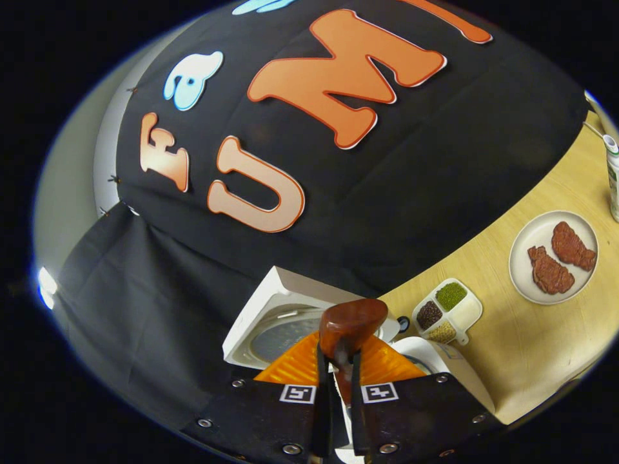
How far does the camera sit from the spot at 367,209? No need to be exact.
51 centimetres
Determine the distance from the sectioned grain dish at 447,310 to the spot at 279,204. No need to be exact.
52 centimetres
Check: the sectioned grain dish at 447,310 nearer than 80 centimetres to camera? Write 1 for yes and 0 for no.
1
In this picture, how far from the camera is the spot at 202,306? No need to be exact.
79 centimetres
